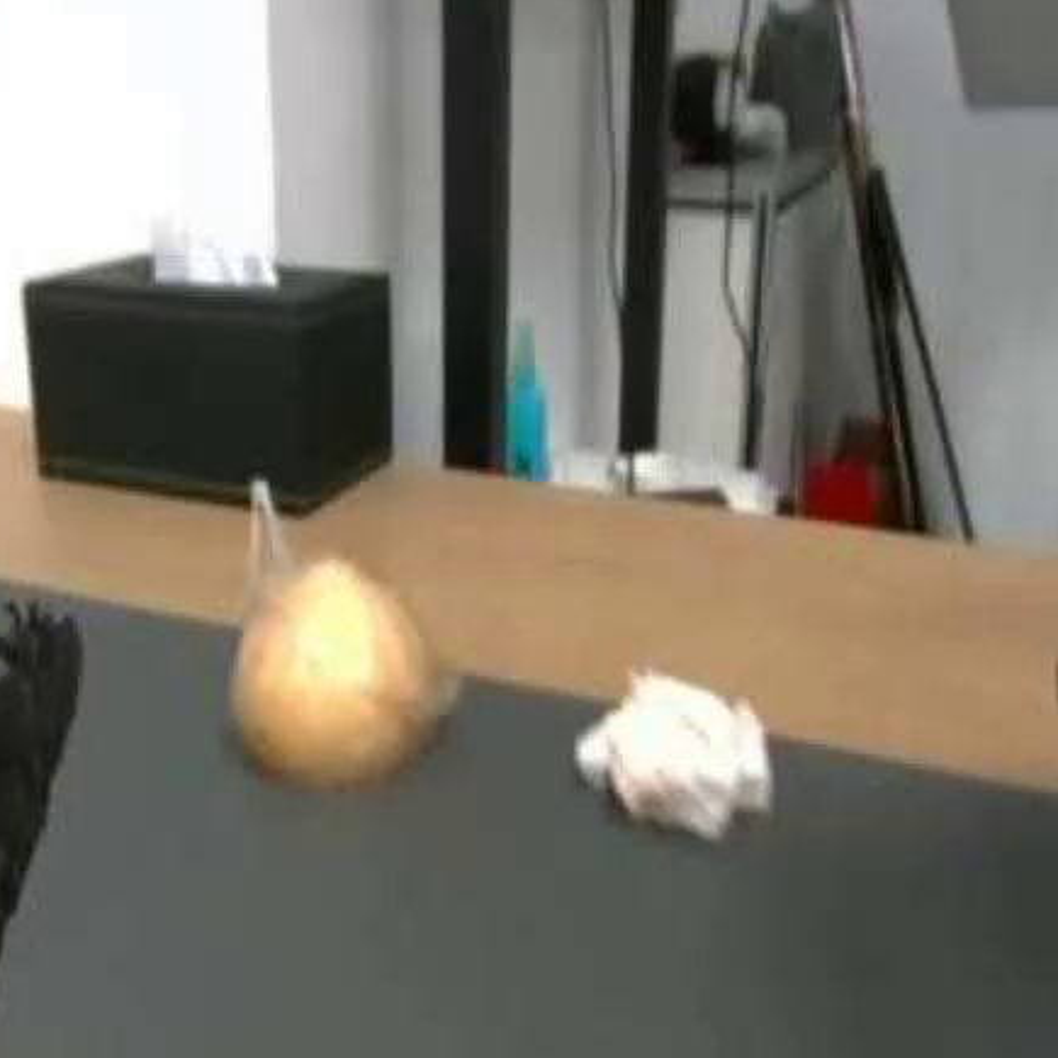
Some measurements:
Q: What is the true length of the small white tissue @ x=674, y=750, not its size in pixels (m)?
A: Roughly 0.068m.
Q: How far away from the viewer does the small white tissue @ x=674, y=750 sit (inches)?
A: Roughly 16.9in.
